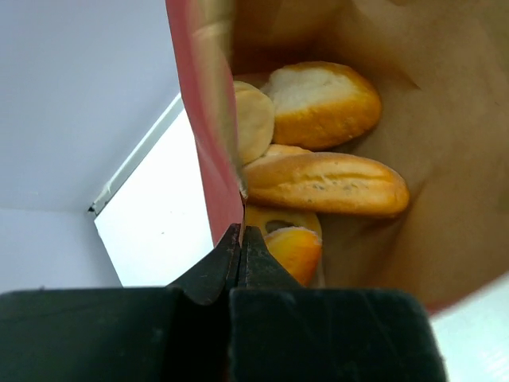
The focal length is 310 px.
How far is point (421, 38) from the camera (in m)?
0.262
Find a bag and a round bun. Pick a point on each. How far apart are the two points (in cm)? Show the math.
Bag: pixel (433, 56), depth: about 26.7 cm
Round bun: pixel (255, 107), depth: about 28.6 cm
Difference across the image: about 16.0 cm
Depth difference = 28.6 - 26.7 = 1.9 cm
Straight-line distance = sqrt(difference across the image^2 + depth difference^2) = sqrt(16.0^2 + 1.9^2) = 16.1 cm
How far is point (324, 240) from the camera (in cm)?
32.6
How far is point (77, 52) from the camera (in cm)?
39.2
